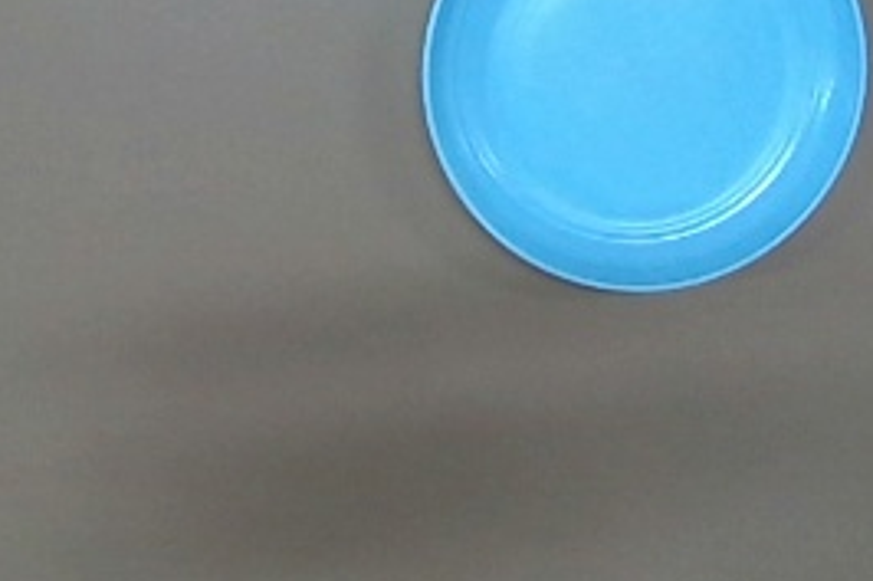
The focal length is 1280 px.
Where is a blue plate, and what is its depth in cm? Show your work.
Pixel: (644, 47)
Edges: (425, 70), (864, 70)
Apparent span = 864 - 425 = 439 px
Real span ≈ 19.6 cm
Distance from the camera = focal length * real span / apparent span = 1280 * 19.6 / 439 = 57.1 cm
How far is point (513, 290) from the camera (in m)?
0.603
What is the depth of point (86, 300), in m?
0.608
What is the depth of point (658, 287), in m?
0.578
